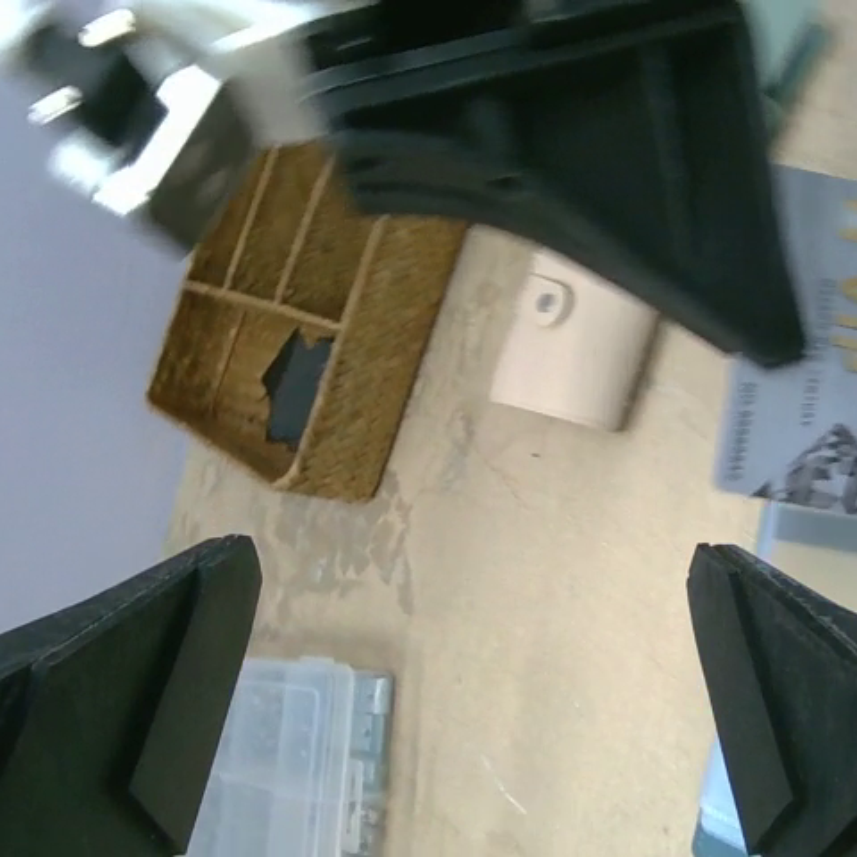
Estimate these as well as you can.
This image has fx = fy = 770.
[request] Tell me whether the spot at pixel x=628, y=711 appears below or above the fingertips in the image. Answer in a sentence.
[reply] In the image, the spot at pixel x=628, y=711 is below the fingertips.
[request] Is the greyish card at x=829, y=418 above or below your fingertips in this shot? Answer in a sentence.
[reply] The greyish card at x=829, y=418 appears above the fingertips in the shot.
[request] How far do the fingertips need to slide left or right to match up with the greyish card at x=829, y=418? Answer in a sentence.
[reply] The left-right offset of the greyish card at x=829, y=418 with respect to the end effector is 9.1 cm to the right.
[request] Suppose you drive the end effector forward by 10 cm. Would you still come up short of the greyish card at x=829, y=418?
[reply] No
